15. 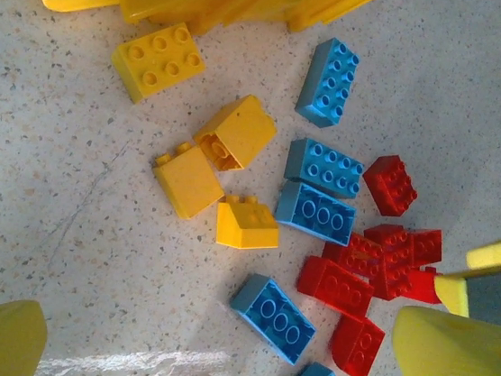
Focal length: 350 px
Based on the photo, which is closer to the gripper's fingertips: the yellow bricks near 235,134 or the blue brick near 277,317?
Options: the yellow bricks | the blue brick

the yellow bricks

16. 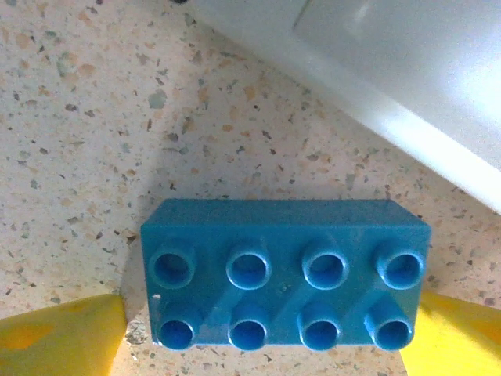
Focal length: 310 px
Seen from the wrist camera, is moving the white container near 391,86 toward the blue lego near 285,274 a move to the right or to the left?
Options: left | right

left

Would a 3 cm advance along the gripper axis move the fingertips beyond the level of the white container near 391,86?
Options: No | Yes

Yes

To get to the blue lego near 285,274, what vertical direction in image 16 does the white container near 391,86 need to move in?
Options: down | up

down

